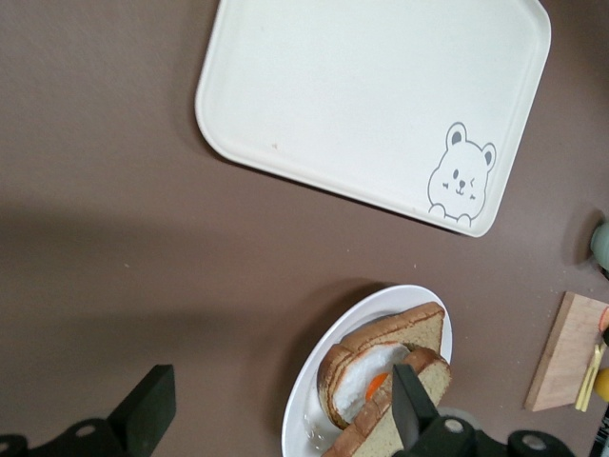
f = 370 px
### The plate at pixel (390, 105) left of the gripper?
no

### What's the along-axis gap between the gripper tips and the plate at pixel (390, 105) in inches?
about 6.7 inches

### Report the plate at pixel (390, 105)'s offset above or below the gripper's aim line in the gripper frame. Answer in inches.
up: 6.3 inches

